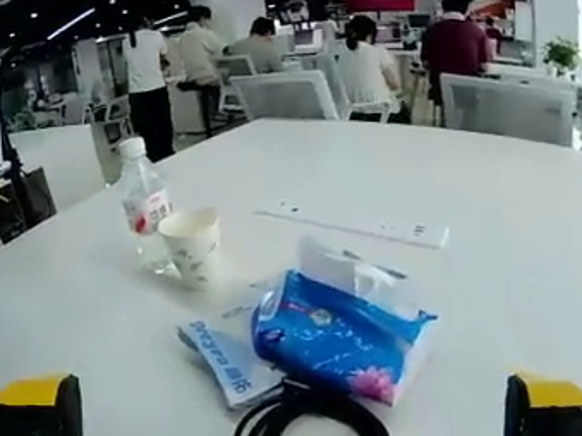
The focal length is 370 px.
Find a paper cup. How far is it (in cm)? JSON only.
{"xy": [194, 263], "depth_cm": 40.7}
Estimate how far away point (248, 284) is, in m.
0.44
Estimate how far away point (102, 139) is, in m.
4.07
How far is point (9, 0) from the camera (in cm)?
340.9
